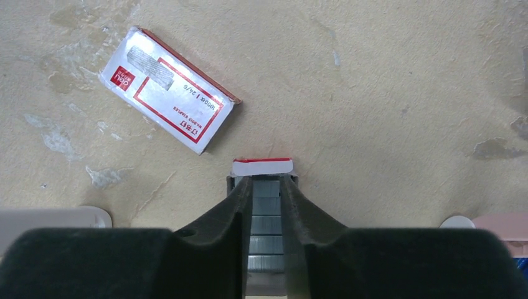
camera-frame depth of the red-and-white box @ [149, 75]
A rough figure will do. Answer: 0.15 m
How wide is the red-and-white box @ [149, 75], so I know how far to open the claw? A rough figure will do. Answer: 0.04 m
